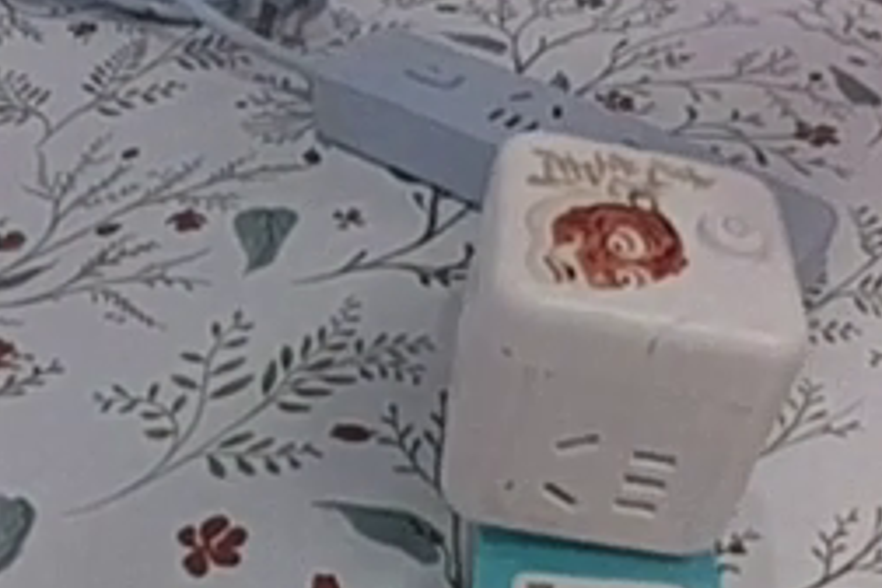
Is the white cube adapter @ x=635, y=327 more than 14 centimeters in width? Yes or no?
Answer:
No.
What depth does the camera see the white cube adapter @ x=635, y=327 at? In cm, please. Just the number.
Answer:
18.9
